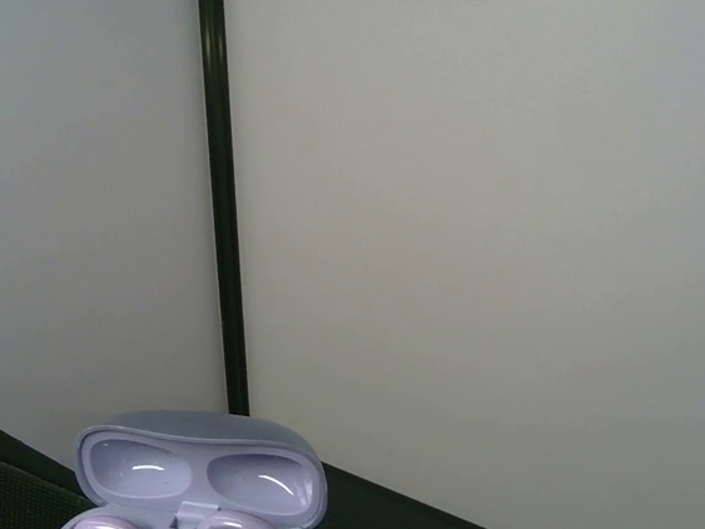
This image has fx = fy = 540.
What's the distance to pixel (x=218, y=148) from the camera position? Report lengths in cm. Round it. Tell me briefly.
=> About 88 cm.
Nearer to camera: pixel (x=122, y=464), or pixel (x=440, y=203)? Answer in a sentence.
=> Pixel (x=122, y=464) is closer to the camera.
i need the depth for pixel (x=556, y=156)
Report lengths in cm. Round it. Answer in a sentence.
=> The depth is 63 cm.
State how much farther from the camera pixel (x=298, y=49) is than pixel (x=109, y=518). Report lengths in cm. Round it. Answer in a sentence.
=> My estimate is 66 cm.
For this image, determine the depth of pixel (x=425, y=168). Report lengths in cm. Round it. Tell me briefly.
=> About 72 cm from the camera.
